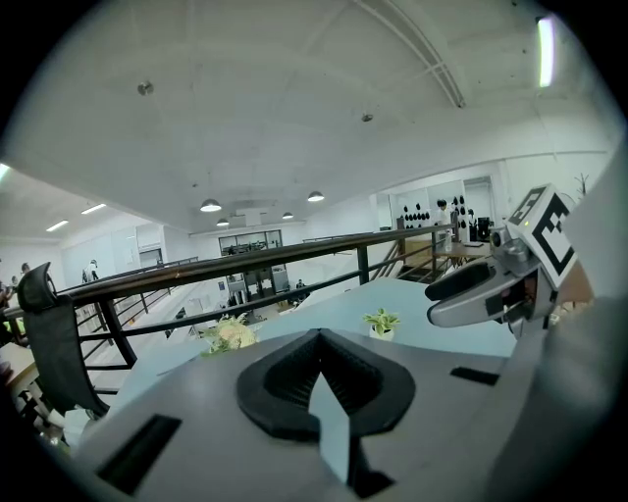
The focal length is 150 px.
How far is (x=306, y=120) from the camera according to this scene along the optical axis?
2.412 metres

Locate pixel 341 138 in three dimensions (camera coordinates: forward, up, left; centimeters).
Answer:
(315.4, 294.5, -62.8)

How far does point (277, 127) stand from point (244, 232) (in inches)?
178.95

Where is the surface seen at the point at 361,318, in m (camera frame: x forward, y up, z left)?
(0.464, -0.212, -0.149)

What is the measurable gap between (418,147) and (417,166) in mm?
425

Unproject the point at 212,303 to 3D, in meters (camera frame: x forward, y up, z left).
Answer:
(5.495, -2.108, 4.539)

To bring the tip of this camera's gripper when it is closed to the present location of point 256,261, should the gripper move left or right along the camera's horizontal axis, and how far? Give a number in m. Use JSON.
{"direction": "left", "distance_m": 0.257}

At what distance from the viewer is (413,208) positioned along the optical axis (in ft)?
14.678

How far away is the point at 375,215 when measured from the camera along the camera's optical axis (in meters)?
4.226

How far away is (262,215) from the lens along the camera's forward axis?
5904mm

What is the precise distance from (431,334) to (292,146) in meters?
4.238

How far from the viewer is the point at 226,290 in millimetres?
6102

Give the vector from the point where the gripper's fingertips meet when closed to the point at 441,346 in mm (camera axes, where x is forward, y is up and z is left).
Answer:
(150, -168, -290)

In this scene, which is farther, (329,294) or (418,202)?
(418,202)

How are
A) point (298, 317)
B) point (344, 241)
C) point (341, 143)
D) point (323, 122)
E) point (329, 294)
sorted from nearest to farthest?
point (298, 317)
point (344, 241)
point (329, 294)
point (323, 122)
point (341, 143)

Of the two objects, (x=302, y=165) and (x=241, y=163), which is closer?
(x=241, y=163)

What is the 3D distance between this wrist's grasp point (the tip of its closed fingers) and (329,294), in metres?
2.199

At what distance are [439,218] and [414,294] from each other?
4918 mm

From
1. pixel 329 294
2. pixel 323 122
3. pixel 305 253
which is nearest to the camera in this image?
pixel 305 253

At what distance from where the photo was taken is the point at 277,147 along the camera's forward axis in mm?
3125

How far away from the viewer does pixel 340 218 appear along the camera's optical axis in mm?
5280

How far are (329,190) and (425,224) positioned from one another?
3.537 m

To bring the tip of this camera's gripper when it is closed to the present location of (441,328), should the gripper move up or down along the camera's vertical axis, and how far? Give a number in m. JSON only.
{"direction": "down", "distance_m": 0.154}

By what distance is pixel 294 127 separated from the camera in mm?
2580

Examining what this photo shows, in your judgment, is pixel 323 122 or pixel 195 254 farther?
pixel 195 254

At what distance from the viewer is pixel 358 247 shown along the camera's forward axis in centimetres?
88.4

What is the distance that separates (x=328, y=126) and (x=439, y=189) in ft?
12.320
